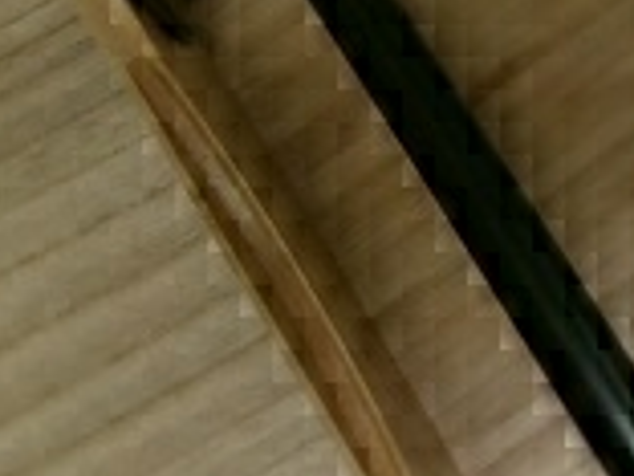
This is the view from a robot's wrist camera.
For this image, determine the depth of the black handle seen at (485, 221).
A) 17.4cm B) 32.4cm
Answer: B
The point at (221, 87) or the point at (274, 307), farther from camera?
A) the point at (221, 87) B) the point at (274, 307)
Answer: A
The point at (558, 63) is how far from the camera?
A) 60.8cm B) 95.0cm C) 24.9cm D) 38.9cm
Answer: D
How far from the camera would you say the point at (278, 303) is?
A) 51.2cm B) 30.8cm
Answer: B
Is the point at (50, 437) less than 20cm from the camera?
A) No B) Yes
Answer: A
